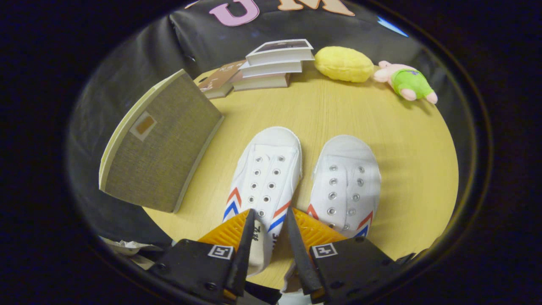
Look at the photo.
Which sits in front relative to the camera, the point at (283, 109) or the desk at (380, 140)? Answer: the desk at (380, 140)
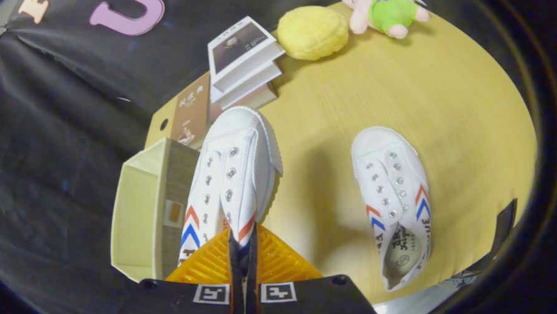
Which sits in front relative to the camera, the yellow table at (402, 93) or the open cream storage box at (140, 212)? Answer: the yellow table
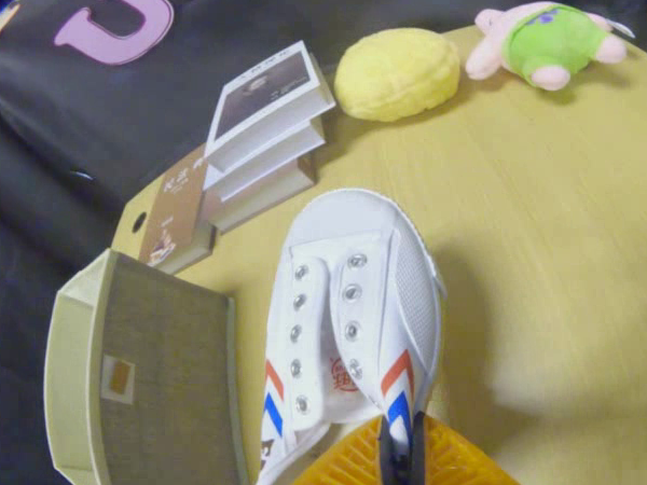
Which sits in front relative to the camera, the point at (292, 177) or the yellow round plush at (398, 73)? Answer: the yellow round plush at (398, 73)
